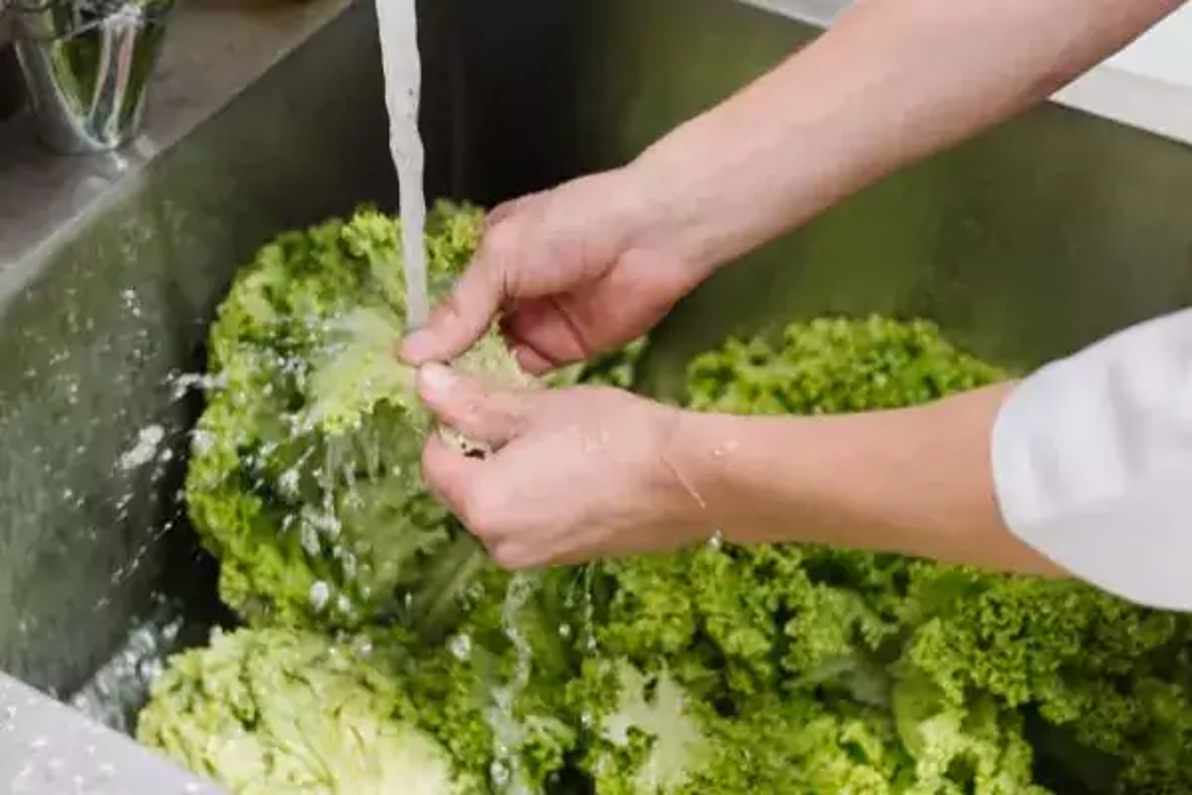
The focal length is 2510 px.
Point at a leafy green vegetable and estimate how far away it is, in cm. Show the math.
Pixel: (326, 428)
Opposite edges: (306, 623), (358, 213)
Size in pixels = sqrt((358 - 306)^2 + (623 - 213)^2) = 413 px
True size ≈ 21.0 cm
Depth = focal length * true size / size in pixels = 2510 * 21.0 / 413 = 127.6 cm
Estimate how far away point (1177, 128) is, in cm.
123.9
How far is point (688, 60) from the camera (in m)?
1.343
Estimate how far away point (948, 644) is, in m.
1.204
